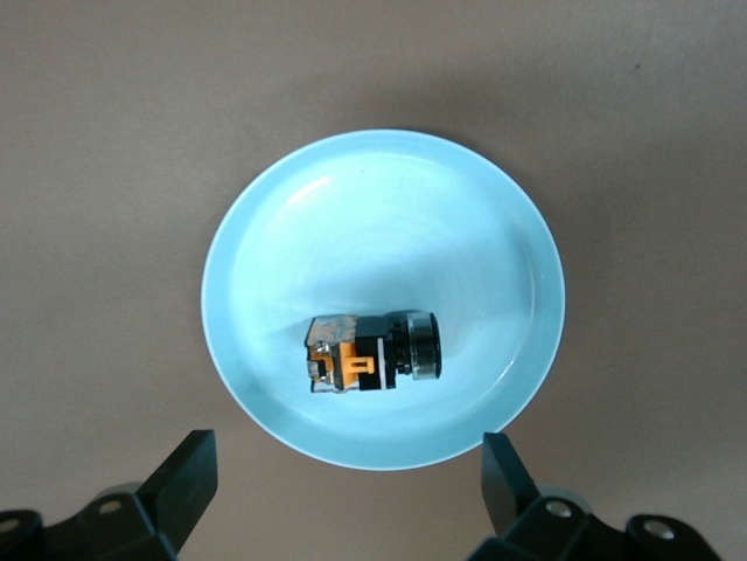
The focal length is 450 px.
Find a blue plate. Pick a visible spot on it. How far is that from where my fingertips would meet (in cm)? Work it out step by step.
Where the fingertips would meet: at (348, 456), depth ≈ 16.4 cm
Blue plate: at (369, 221), depth ≈ 23.2 cm
Forward = object depth − fingertip depth = 23.2 − 16.4 = 6.8 cm
Right of the fingertips ≈ 0.6 cm
Down from the fingertips ≈ -9.5 cm
Total distance = √(forward² + right² + down²) = √(6.8² + 0.6² + (-9.5)²) = 11.7 cm
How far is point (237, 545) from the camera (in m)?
0.30
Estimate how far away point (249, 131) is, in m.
0.23
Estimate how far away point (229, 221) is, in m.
0.22
